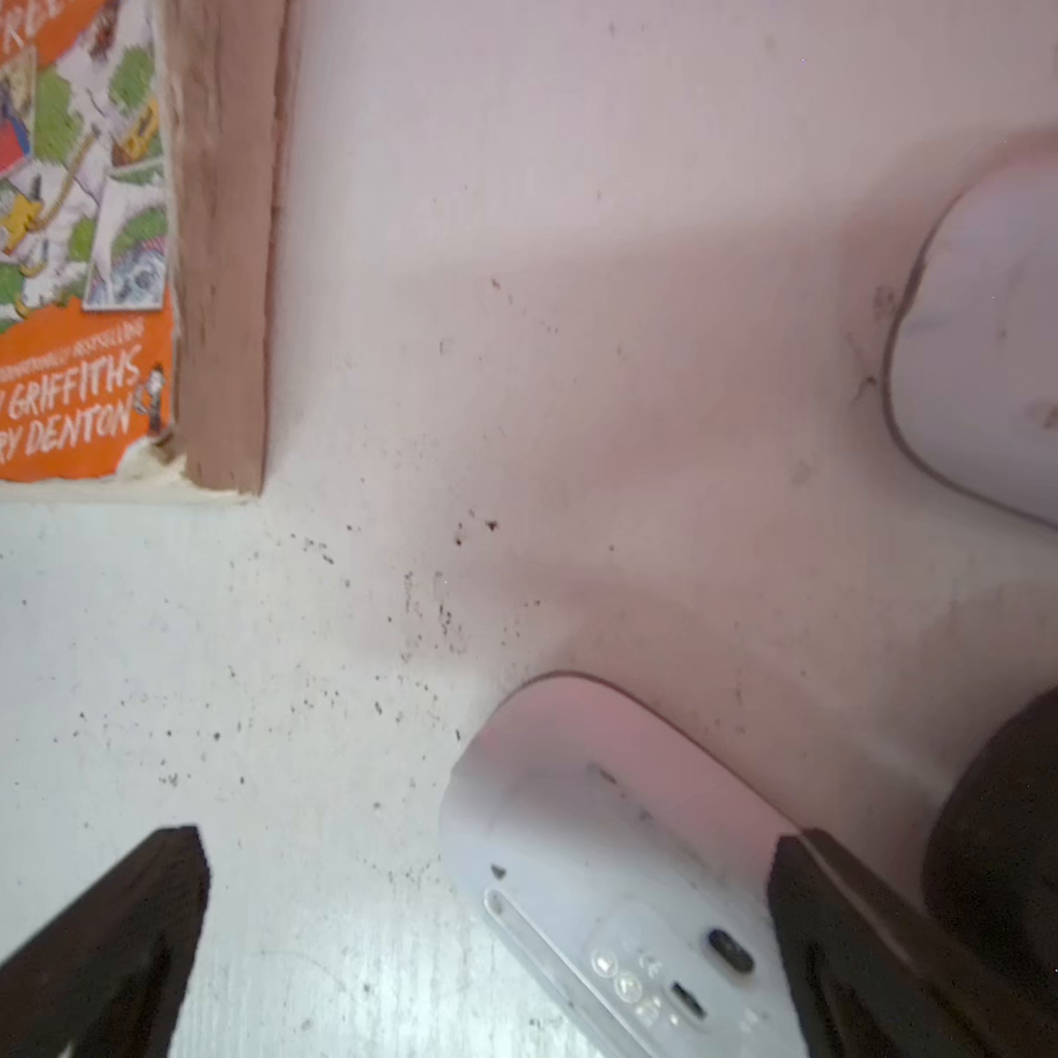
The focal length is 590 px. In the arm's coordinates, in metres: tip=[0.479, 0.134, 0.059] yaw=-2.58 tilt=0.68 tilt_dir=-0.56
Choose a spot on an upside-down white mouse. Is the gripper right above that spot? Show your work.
Upside-down white mouse: pixel (606, 869)
Spot straight below the gripper: (541, 819)
Offset right in the image ≈ 0.012 m
Offset up in the image ≈ -0.007 m
Image right, in the arm's axes = (cos(yaw), sin(yaw)) = (cos(-2.58), sin(-2.58)) = (-0.846, -0.533)
Image up, in the arm's axes = (-sin(yaw), cos(yaw)) = (0.533, -0.846)
Move = offset right · image right + offset up · image up = 0.012 · (-0.846, -0.533) + (-0.007) · (0.533, -0.846) = (-0.014, 0.000) m
Target = tip + move = (0.479, 0.134) + (-0.014, 0.000) = (0.465, 0.134) m
Distance to move = √((-0.014)² + 0.000²) = 0.014 m
Lined up (within 0.02 m)? 0.014 < 0.02, so yes
